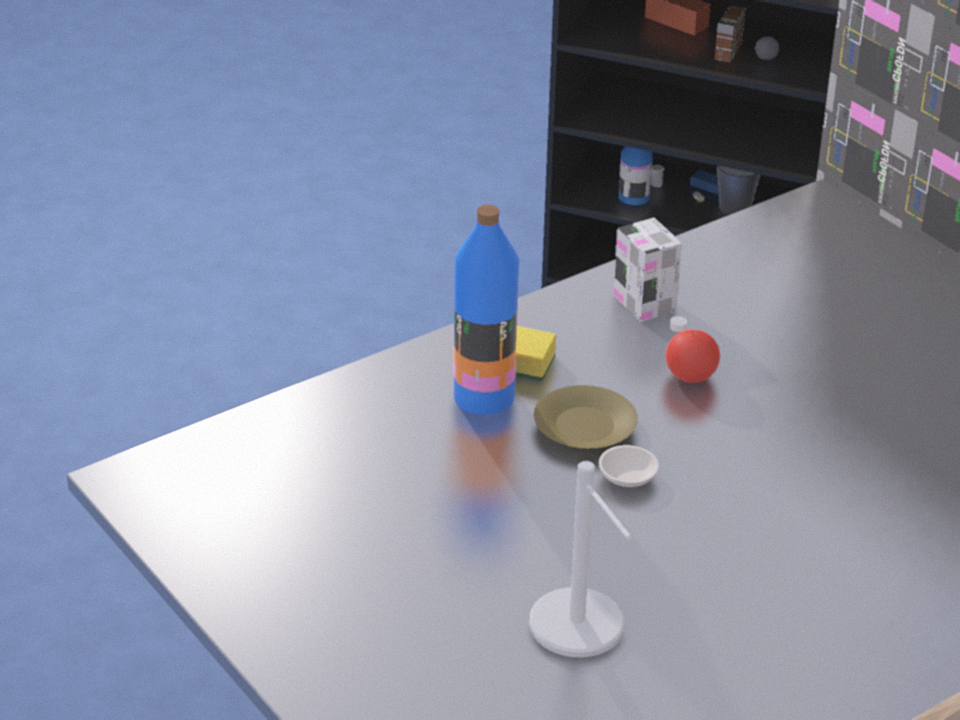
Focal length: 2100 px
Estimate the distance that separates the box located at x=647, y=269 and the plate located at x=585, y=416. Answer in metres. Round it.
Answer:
0.3
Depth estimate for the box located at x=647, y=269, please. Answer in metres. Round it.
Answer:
3.1
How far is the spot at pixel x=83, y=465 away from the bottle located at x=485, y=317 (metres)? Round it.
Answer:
1.4
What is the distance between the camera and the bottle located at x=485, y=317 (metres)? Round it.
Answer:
2.9
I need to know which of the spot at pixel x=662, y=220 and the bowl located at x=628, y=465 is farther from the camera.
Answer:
spot at pixel x=662, y=220
